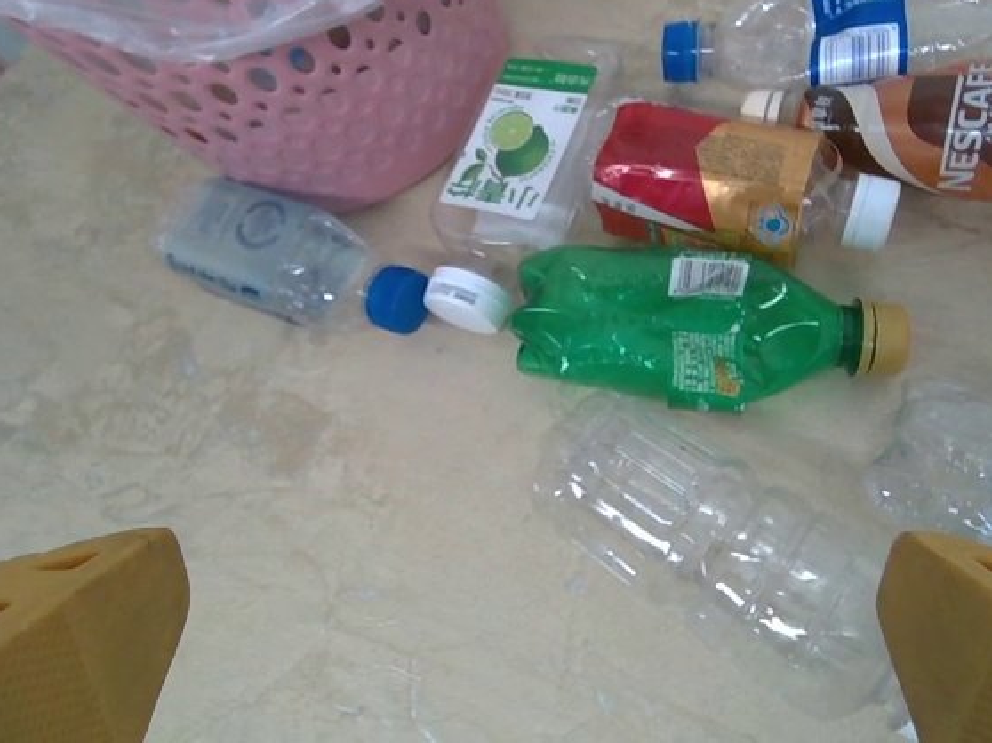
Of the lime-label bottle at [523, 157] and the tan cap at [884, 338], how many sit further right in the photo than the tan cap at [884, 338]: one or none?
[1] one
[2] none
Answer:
2
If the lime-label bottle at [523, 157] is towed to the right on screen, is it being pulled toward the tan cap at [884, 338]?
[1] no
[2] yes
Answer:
2
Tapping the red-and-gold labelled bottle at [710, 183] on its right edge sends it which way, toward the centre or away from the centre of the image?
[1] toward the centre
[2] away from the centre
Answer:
1
